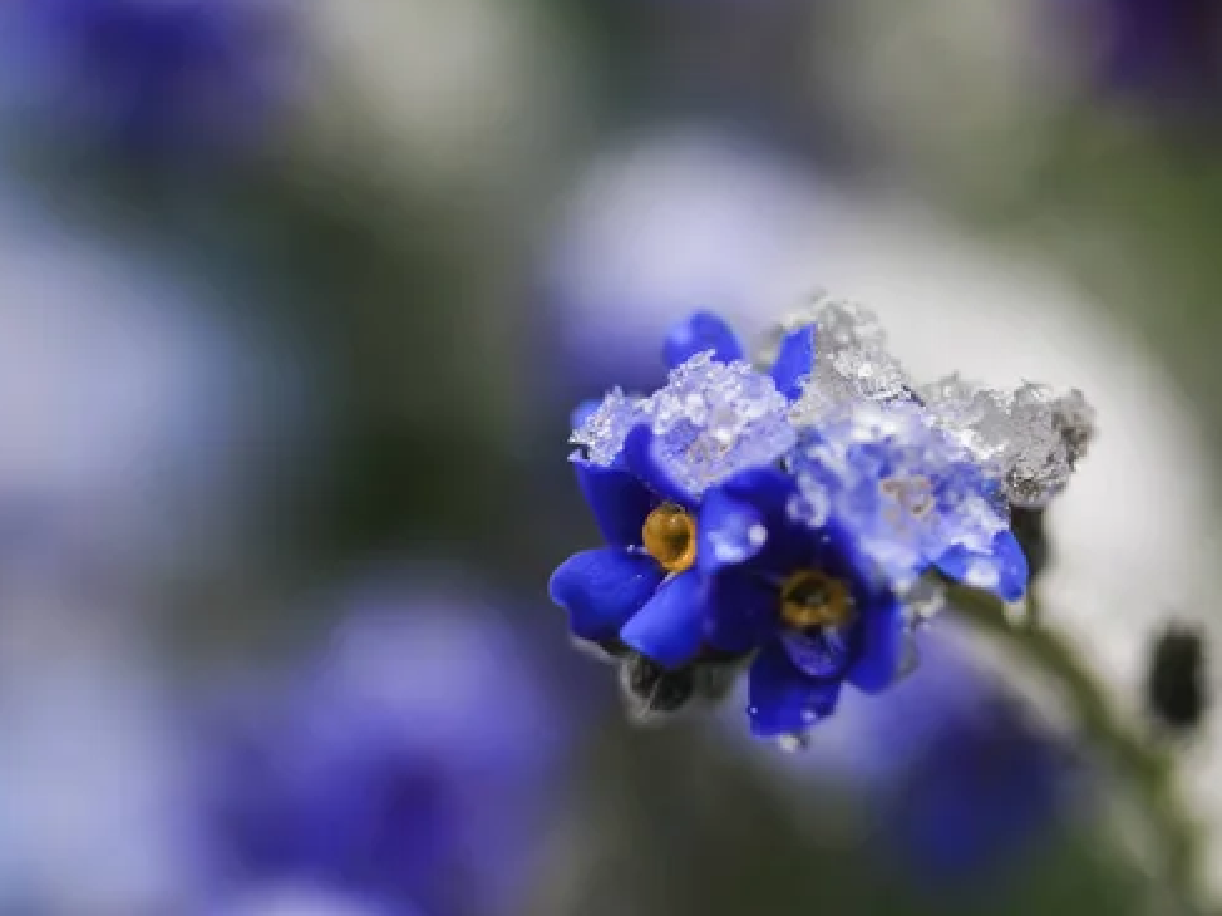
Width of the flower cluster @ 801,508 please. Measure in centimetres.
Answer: 1.5 cm
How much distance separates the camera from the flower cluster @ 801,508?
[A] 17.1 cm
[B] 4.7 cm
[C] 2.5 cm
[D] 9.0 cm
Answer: [D]
